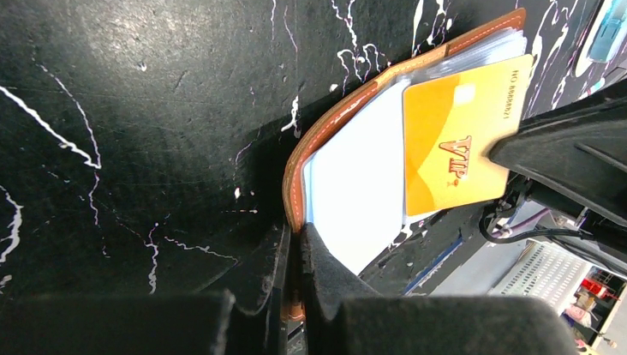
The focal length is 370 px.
- How much more depth does the spot at pixel (461, 8) have than the spot at pixel (358, 92)?
- 0.028 metres
- How much more depth does the spot at pixel (516, 269) have than the white inner page seen at (355, 188)?
- 0.604 metres
- How much more depth does the spot at pixel (465, 219) have than the spot at pixel (492, 22)?
- 0.175 metres
- Roughly how far is the spot at pixel (492, 22) from the white inner page seen at (355, 188) in the actual scene?
- 0.105 metres
